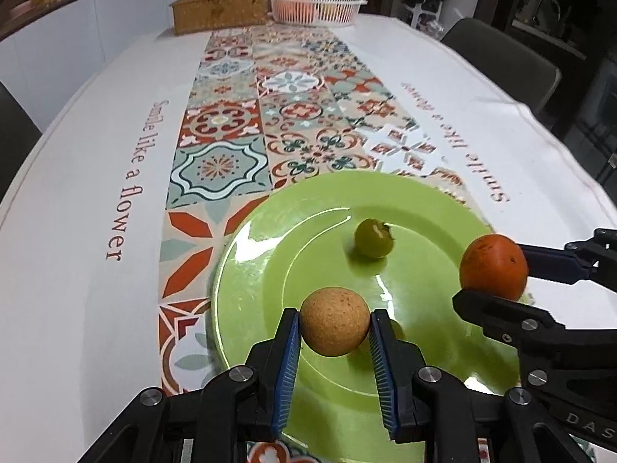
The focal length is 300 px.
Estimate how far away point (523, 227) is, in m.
0.268
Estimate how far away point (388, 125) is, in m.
0.347
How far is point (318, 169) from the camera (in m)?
0.280
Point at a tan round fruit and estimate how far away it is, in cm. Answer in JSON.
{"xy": [333, 315], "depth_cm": 10.7}
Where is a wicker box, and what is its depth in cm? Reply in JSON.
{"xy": [240, 7], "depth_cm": 57.6}
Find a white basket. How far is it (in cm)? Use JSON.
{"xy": [312, 7], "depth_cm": 60.5}
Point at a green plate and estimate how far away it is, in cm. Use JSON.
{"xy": [292, 249], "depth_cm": 21.4}
